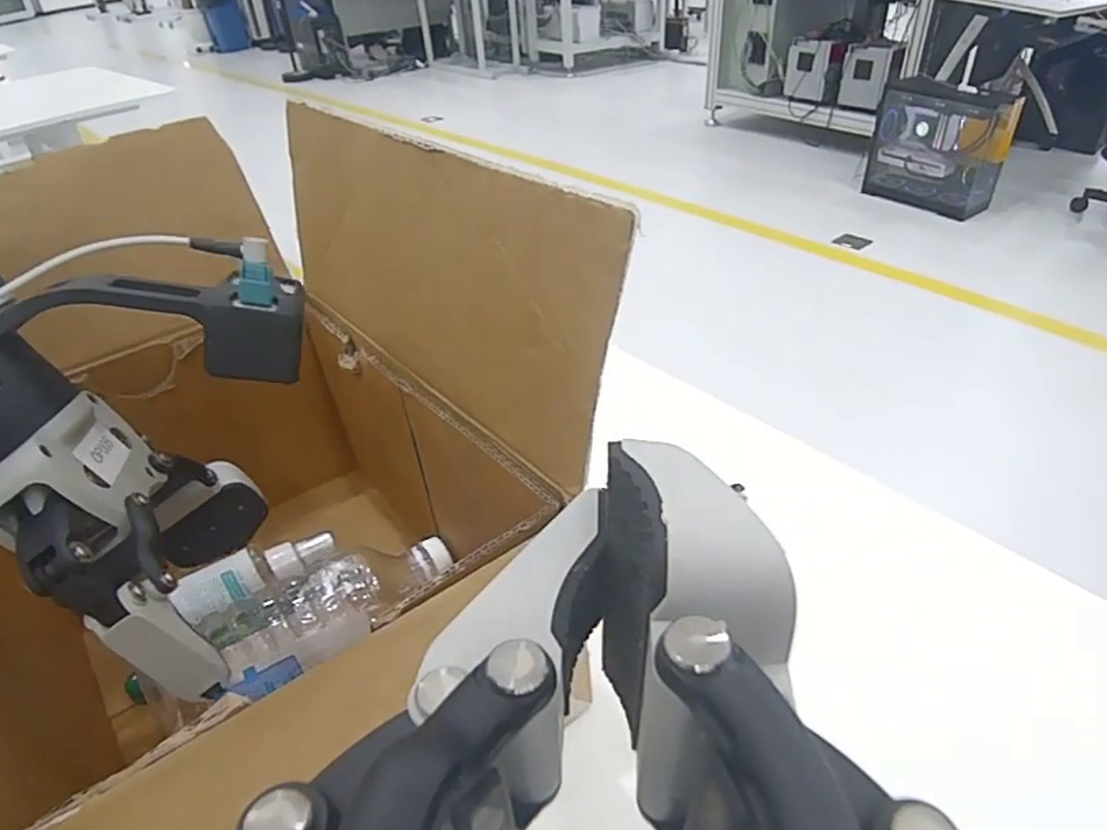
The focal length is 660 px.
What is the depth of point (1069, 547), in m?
1.235
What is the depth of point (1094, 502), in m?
1.321
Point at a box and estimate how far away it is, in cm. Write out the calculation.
Position in the image: (939, 146)
Edges: (875, 129), (1004, 160)
Span in pixels = sqrt((1004 - 875)^2 + (160 - 129)^2) = 133 px
Actual span: about 49.5 cm
Distance from the camera = focal length * actual span / span in pixels = 660 * 49.5 / 133 = 245.6 cm
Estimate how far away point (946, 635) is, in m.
0.410
